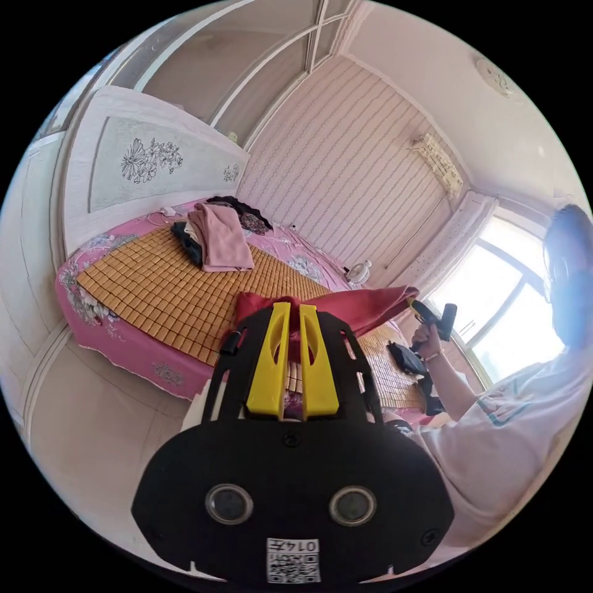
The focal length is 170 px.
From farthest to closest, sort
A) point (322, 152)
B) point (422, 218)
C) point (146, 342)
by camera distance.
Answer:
point (422, 218) > point (322, 152) > point (146, 342)

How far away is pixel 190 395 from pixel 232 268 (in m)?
0.53

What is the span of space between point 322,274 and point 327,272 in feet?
0.48

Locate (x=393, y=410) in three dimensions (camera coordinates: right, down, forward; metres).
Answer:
(0.455, 0.527, 0.675)

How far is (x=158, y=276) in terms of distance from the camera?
45.0 cm

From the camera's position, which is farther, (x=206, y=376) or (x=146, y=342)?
(x=206, y=376)

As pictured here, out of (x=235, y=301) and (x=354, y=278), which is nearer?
(x=235, y=301)

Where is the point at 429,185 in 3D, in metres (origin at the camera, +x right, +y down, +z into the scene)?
(1.835, -1.645, 1.697)

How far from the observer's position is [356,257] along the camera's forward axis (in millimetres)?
2363

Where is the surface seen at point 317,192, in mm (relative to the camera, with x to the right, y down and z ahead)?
(214, -1324, 1860)

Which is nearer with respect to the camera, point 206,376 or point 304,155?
point 206,376

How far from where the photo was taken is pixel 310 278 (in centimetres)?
123.0

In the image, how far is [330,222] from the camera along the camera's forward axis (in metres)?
2.09

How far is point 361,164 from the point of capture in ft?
5.37

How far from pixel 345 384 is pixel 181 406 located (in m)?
0.94

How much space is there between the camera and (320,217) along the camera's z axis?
2043 mm

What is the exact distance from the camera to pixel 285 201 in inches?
75.71

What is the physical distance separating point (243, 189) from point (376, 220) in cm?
175.8

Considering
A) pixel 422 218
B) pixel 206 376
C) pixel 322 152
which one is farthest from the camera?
pixel 422 218

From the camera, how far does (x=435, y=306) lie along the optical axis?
199.2 cm

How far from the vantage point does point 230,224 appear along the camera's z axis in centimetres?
72.4

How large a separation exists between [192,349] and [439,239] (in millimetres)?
3136

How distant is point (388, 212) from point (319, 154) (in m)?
1.16
